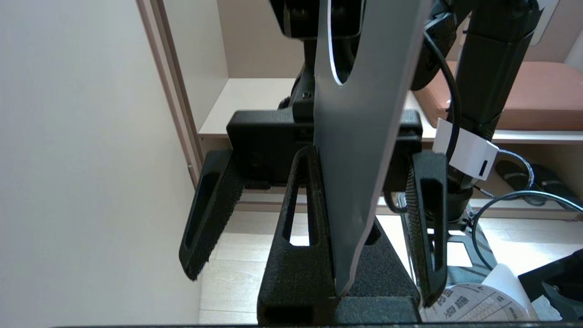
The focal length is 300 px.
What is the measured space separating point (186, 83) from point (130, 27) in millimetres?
269

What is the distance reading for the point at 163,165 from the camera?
78.5 centimetres

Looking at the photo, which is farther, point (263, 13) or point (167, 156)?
point (263, 13)

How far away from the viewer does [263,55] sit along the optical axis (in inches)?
52.29

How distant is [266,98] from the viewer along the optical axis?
4.143 feet

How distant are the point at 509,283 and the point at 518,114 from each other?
0.96m

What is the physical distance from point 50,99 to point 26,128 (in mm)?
68

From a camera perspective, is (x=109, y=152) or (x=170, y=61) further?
(x=170, y=61)

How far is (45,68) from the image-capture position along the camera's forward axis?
1.277ft

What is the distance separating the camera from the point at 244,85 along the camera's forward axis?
1.35m

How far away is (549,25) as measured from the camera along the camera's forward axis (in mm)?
1201

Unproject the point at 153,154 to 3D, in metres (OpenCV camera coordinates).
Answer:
(-0.342, -0.034, 0.730)

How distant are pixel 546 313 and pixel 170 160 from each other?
2.759 feet

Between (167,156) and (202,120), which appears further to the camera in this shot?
(202,120)

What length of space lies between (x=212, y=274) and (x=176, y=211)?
1.119 ft

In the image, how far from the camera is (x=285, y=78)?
1391 millimetres

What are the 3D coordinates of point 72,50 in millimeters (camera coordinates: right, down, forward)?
(-339, -183, 453)

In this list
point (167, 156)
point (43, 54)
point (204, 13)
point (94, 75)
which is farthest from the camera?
point (204, 13)

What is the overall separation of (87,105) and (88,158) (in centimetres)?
9.0

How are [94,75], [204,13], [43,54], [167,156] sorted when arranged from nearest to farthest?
[43,54] < [94,75] < [167,156] < [204,13]

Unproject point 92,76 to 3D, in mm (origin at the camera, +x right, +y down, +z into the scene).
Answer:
(-340, -157, 501)

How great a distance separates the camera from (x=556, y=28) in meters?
1.21

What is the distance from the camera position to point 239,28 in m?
1.26
